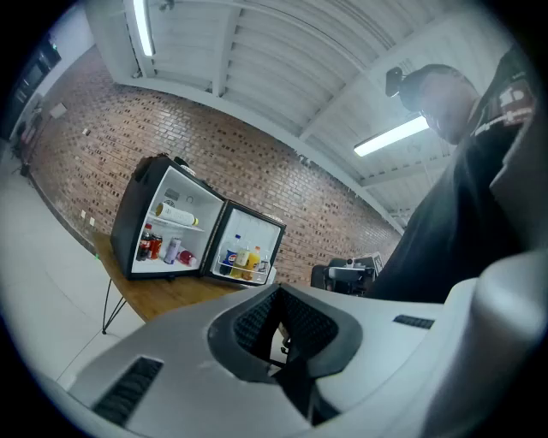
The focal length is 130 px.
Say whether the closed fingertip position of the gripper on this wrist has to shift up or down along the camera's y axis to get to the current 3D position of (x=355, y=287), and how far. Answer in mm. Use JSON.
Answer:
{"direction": "down", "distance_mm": 125}

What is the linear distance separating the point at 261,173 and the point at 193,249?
1.263m

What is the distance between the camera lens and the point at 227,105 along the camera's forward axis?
4.865 ft

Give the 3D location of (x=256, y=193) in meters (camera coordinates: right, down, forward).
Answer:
(-0.245, -0.298, 1.603)

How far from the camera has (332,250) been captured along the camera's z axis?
2.036 meters

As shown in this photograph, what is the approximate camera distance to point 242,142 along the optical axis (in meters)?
1.555

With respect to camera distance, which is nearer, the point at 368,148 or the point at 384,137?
the point at 384,137

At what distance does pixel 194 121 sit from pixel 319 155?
196.9 cm

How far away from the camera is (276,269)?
1.665 metres

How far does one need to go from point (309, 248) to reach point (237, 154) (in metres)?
1.650

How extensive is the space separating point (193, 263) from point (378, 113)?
240.3cm

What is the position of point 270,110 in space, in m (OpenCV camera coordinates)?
(-0.091, -1.701, 1.718)

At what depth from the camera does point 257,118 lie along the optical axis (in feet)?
5.405

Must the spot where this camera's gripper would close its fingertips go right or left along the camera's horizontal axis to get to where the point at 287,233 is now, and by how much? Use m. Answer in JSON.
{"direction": "right", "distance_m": 0.147}

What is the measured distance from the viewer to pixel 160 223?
1.868 feet

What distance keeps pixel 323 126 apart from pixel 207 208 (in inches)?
78.57

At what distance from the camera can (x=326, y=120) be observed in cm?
155.5

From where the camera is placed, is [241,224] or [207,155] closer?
[241,224]

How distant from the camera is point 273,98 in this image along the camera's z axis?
1485 millimetres

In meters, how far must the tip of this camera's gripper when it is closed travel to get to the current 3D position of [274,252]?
0.765

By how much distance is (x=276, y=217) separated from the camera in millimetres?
1687

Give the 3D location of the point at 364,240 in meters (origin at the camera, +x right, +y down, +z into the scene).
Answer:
(1.862, 0.498, 2.398)

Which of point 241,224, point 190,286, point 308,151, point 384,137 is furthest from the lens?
point 308,151

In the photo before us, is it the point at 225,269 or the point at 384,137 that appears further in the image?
the point at 384,137

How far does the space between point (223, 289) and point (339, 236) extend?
202.7cm

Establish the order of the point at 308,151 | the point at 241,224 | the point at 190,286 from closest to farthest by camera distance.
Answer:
the point at 190,286, the point at 241,224, the point at 308,151

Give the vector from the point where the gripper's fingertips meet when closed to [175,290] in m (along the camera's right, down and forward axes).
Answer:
(-0.439, 0.264, 0.323)
